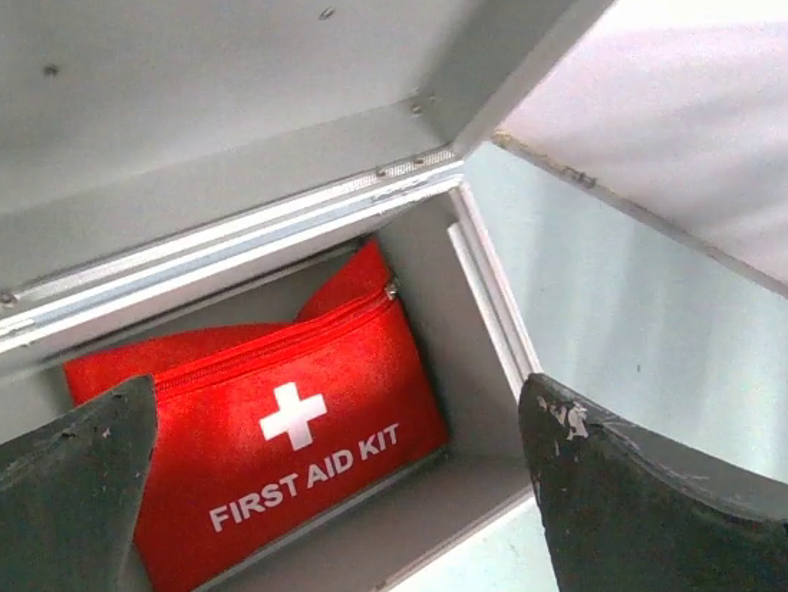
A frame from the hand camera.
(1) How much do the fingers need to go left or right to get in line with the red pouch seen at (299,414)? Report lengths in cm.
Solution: left by 2.1 cm
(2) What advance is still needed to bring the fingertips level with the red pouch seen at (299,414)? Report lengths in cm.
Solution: 8.8 cm
